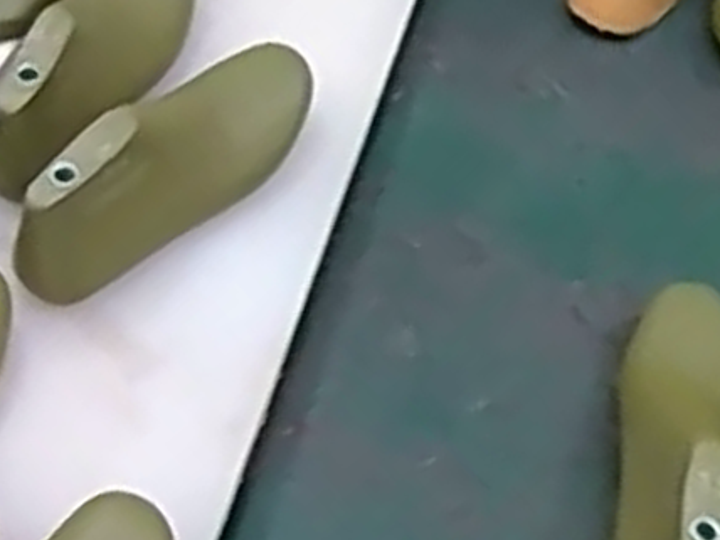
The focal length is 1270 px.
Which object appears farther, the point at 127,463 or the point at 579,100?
the point at 579,100

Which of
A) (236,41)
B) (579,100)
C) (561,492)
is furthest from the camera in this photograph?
(579,100)

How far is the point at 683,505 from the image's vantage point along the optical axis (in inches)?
26.08

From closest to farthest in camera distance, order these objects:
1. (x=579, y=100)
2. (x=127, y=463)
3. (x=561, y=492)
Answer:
(x=127, y=463) → (x=561, y=492) → (x=579, y=100)

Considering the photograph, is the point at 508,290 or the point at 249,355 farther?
the point at 508,290

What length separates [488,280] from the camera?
2.720 feet

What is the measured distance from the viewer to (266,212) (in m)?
0.756

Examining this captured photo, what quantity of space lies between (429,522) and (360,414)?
0.245ft

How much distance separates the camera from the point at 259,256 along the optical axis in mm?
741

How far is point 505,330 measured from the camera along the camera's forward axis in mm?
805

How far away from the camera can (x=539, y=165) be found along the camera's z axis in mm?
906

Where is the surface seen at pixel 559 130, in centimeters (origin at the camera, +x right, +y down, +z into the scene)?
(13.9, -9.8, 92.7)

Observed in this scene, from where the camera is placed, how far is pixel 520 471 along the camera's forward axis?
0.743 m

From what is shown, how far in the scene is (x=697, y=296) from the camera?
79.4 cm

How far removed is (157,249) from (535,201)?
0.282 metres

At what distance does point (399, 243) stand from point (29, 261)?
0.259m

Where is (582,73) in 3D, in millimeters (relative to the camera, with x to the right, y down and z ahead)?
(161, -143, 967)

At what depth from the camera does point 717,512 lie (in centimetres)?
65.9

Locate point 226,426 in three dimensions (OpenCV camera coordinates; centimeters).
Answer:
(-7.3, 8.5, 68.7)

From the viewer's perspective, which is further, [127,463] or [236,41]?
[236,41]

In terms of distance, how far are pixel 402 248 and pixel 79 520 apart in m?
0.316

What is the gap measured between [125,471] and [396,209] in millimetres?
283

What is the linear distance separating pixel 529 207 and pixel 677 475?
0.248 meters
